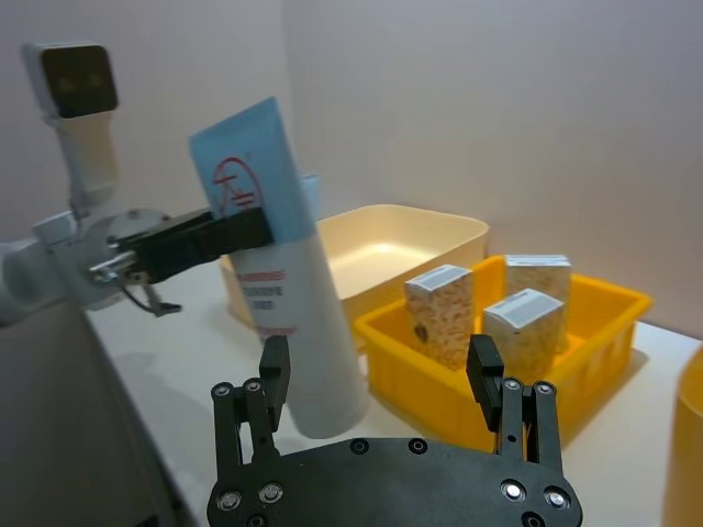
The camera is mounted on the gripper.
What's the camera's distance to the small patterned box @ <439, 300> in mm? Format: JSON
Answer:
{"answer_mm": 399}
